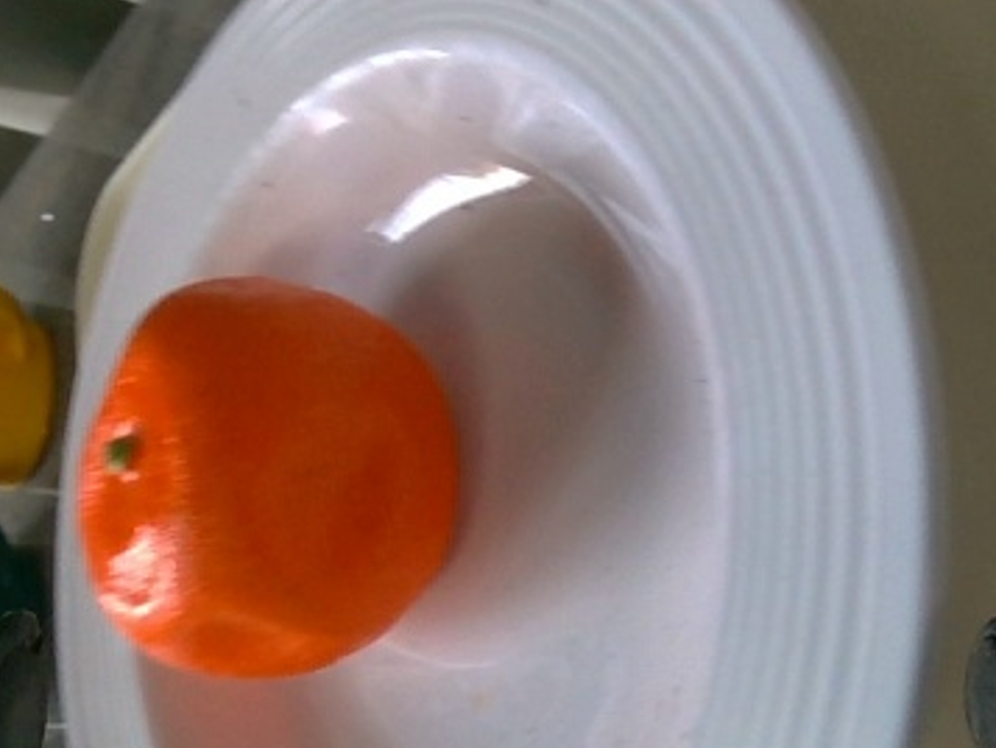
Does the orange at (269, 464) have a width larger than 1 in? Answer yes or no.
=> Yes.
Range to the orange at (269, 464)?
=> Somewhere near 17.5 cm.
